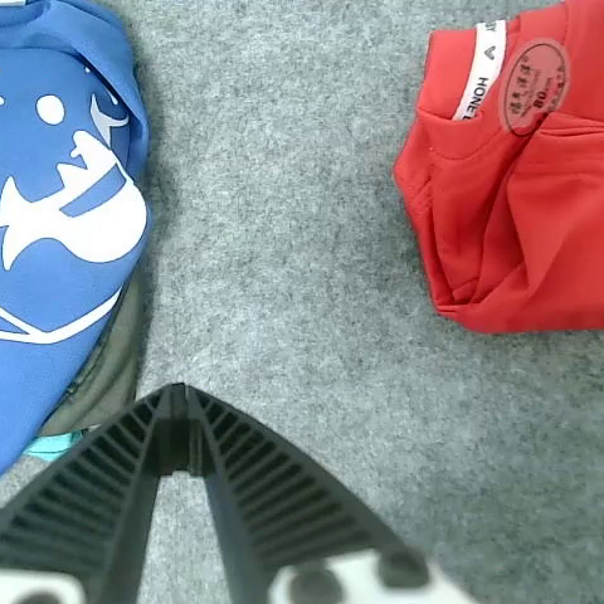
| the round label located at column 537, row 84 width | 0.02 meters |
